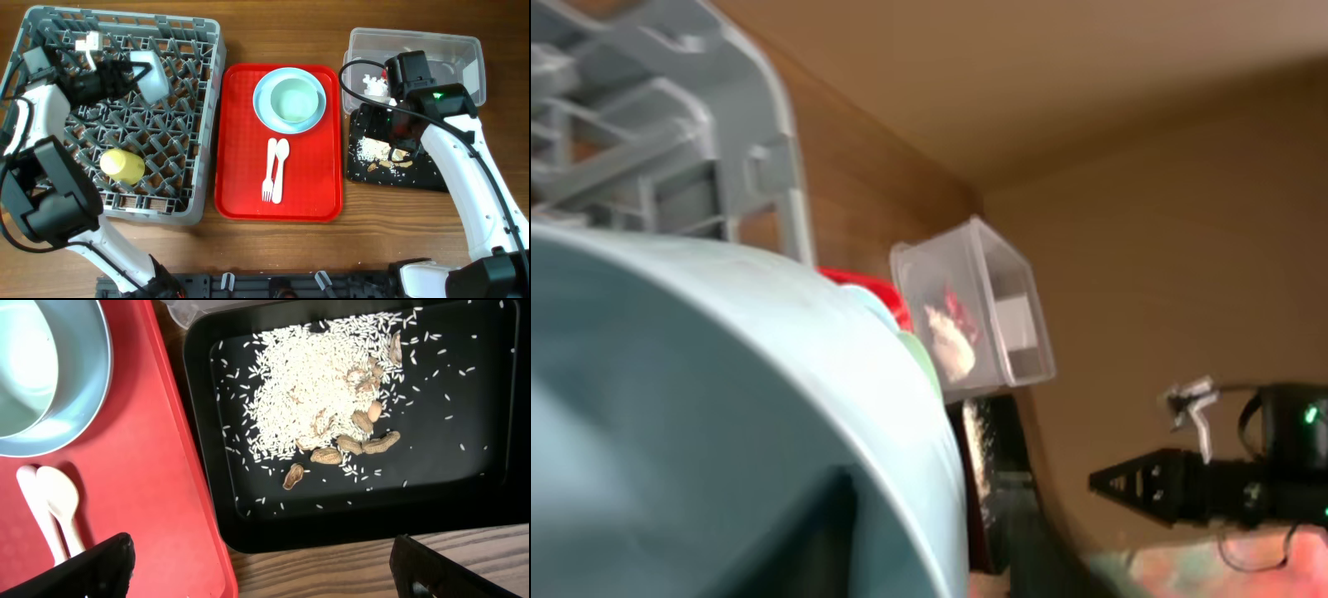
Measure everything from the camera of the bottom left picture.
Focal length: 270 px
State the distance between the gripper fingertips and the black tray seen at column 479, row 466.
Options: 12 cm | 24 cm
24 cm

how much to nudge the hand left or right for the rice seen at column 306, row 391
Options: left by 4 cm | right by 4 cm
right by 4 cm

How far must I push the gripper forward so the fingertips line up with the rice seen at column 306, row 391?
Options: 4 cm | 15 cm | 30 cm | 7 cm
15 cm

